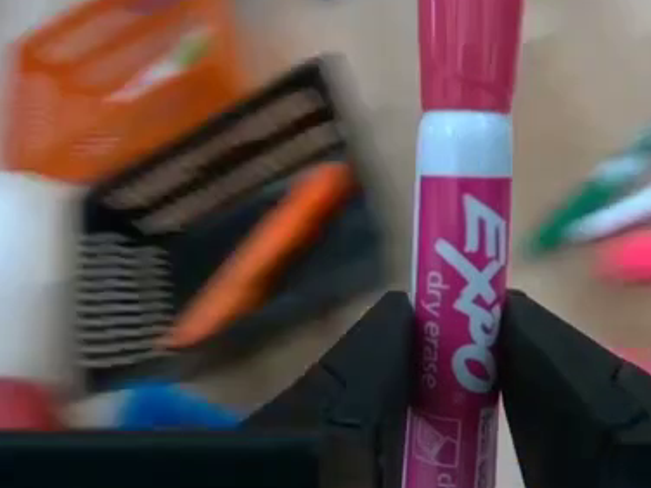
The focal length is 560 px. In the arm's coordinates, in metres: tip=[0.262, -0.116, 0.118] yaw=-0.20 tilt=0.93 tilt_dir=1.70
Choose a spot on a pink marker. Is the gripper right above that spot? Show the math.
Pink marker: pixel (461, 201)
Where the gripper would land: (457, 319)
Offset right in the image: about 0.010 m
Offset up in the image: about 0.010 m
Image right, in the arm's axes = (cos(yaw), sin(yaw)) = (cos(-0.20), sin(-0.20)) = (0.980, -0.199)
Image up, in the arm's axes = (-sin(yaw), cos(yaw)) = (0.199, 0.980)
Move = offset right * image right + offset up * image up = 0.010 * (0.980, -0.199) + 0.010 * (0.199, 0.980) = (0.012, 0.008) m
New position = tip + move = (0.262, -0.116) + (0.012, 0.008) = (0.274, -0.108) m
Length of the move = sqrt(0.012^2 + 0.008^2) = 0.014 m
Lined up (within 0.02 m)? 0.014 < 0.02, so yes
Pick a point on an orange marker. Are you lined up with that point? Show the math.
Orange marker: pixel (260, 251)
Where the gripper would land: (457, 319)
Offset right in the image: about -0.129 m
Offset up in the image: about 0.084 m
Image right, in the arm's axes = (cos(yaw), sin(yaw)) = (cos(-0.20), sin(-0.20)) = (0.980, -0.199)
Image up, in the arm's axes = (-sin(yaw), cos(yaw)) = (0.199, 0.980)
Move = offset right * image right + offset up * image up = -0.129 * (0.980, -0.199) + 0.084 * (0.199, 0.980) = (-0.110, 0.108) m
New position = tip + move = (0.262, -0.116) + (-0.110, 0.108) = (0.152, -0.008) m
Length of the move = sqrt((-0.110)^2 + 0.108^2) = 0.154 m
Lined up (within 0.02 m)? 0.154 >= 0.02, so no
